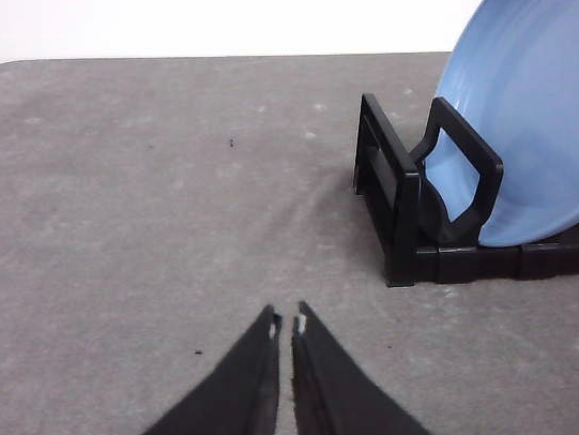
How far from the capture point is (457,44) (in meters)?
0.401

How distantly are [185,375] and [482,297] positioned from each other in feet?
0.627

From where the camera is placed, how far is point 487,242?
309 millimetres

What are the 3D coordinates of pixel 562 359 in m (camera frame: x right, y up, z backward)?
(0.152, -0.079, -0.277)

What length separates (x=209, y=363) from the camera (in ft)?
0.907

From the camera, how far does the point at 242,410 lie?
77 millimetres

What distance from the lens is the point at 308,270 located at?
13.41 inches

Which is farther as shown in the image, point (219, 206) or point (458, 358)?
point (219, 206)

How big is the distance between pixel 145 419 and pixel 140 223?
17.3cm

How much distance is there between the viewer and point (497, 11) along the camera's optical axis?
0.371 m

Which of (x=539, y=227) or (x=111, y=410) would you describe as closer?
(x=111, y=410)

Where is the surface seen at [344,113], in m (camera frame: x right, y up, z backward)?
(0.064, 0.122, -0.563)

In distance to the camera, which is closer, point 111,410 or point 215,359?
point 111,410

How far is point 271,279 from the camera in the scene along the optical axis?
13.11 inches

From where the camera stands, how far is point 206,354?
11.10 inches

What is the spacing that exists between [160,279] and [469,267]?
0.206 meters

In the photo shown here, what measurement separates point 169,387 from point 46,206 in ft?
0.729
